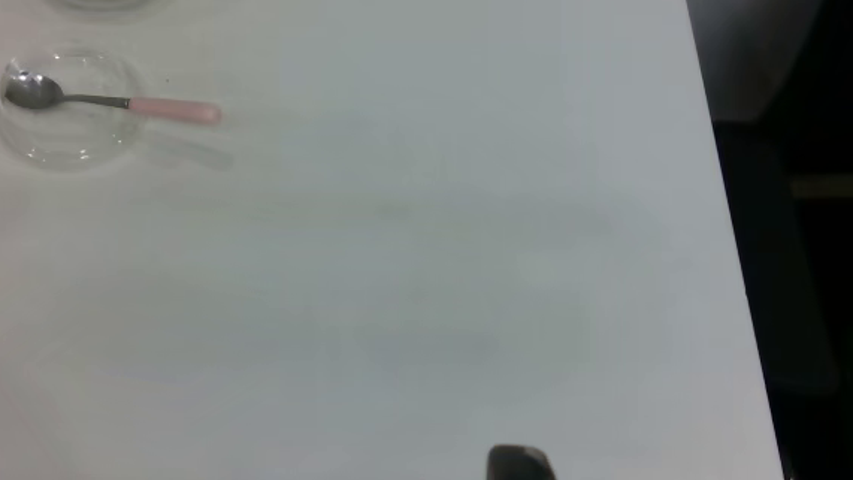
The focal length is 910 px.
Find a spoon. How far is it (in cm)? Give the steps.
Location: (35, 91)
Edge pixels: (7, 86), (215, 124)
Size in pixels = √((215 − 7)² + (124 − 86)²) = 211 px
Actual size ≈ 12.8 cm
Distance = focal length × actual size / size in pixels = 910 × 12.8 / 211 = 55.2 cm
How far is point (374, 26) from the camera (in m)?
0.599
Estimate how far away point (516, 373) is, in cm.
49.0
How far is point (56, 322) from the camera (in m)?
0.489
